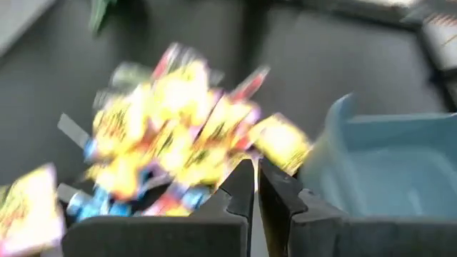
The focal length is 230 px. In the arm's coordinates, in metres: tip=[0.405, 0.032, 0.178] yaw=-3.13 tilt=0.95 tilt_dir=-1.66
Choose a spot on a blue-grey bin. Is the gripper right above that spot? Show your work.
Blue-grey bin: at (380, 166)
Spot straight below the gripper: (219, 232)
Offset right in the image ≈ 0.215 m
Offset up in the image ≈ 0.088 m
Image right, in the arm's axes = (cos(yaw), sin(yaw)) = (cos(-3.13), sin(-3.13)) = (-1.000, -0.012)
Image up, in the arm's axes = (-sin(yaw), cos(yaw)) = (0.012, -1.000)
Move = offset right × image right + offset up × image up = 0.215 × (-1.000, -0.012) + 0.088 × (0.012, -1.000) = (-0.214, -0.091) m
Target = tip + move = (0.405, 0.032) + (-0.214, -0.091) = (0.191, -0.059) m
Distance to move = √((-0.214)² + (-0.091)²) = 0.233 m
Lined up (within 0.02 m)? 0.233 ≥ 0.02, so no
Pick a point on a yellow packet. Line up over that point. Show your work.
Yellow packet: at (281, 141)
Spot straight below the gripper: (219, 232)
Offset right in the image ≈ 0.075 m
Offset up in the image ≈ 0.109 m
Image right, in the arm's axes = (cos(yaw), sin(yaw)) = (cos(-3.13), sin(-3.13)) = (-1.000, -0.012)
Image up, in the arm's axes = (-sin(yaw), cos(yaw)) = (0.012, -1.000)
Move = offset right × image right + offset up × image up = 0.075 × (-1.000, -0.012) + 0.109 × (0.012, -1.000) = (-0.074, -0.110) m
Target = tip + move = (0.405, 0.032) + (-0.074, -0.110) = (0.331, -0.078) m
Distance to move = √((-0.074)² + (-0.110)²) = 0.133 m
Lined up before moving (within 0.02 m)? 0.133 ≥ 0.02, so no
